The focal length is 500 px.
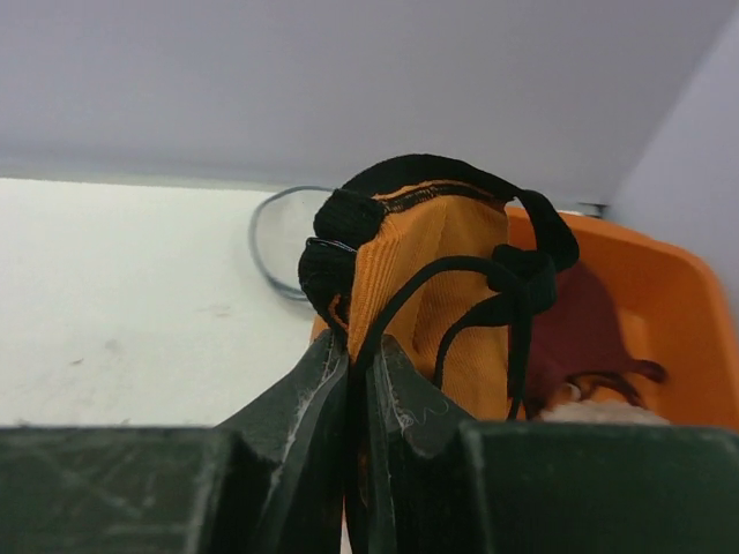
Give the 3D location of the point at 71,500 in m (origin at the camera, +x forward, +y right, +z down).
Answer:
(0.030, -0.018, 0.014)

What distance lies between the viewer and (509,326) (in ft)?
0.629

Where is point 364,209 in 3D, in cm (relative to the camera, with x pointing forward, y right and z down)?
(13.5, -0.1, -1.8)

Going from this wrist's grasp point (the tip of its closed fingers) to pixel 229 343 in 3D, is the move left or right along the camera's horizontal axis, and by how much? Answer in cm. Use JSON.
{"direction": "left", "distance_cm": 15.5}

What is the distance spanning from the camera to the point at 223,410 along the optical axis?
20.39 inches

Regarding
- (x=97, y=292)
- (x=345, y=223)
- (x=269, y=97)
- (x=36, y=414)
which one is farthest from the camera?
(x=269, y=97)

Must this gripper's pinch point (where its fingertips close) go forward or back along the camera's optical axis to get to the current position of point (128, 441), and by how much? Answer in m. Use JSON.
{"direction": "back", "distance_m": 0.117}

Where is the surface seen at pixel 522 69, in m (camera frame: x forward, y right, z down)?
(0.612, 0.187, -0.254)

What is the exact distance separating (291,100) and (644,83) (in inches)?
17.64

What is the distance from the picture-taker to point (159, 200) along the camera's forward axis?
68.8cm

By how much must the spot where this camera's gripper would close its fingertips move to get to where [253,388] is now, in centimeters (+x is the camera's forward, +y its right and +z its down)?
(38.8, -12.0, 10.2)

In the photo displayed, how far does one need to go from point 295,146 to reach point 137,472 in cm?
70.4

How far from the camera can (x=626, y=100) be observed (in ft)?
2.132

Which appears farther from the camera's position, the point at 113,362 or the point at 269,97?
the point at 269,97

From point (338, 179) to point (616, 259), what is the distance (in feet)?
1.297

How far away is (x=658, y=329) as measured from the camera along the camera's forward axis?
23.64 inches

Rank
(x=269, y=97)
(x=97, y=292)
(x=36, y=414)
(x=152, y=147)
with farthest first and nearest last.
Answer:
(x=152, y=147) > (x=269, y=97) > (x=97, y=292) > (x=36, y=414)

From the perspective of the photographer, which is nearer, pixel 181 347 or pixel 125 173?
pixel 181 347

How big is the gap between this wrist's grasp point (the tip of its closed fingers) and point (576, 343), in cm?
46.9

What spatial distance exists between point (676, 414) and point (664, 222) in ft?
0.885

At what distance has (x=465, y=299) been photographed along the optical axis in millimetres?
170

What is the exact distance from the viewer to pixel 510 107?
658 mm

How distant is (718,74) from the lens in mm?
581

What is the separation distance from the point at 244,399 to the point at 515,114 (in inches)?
19.48

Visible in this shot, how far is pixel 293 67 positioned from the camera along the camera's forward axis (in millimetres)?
604

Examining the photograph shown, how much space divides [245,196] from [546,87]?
0.428 meters

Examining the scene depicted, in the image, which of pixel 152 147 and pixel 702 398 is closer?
pixel 702 398
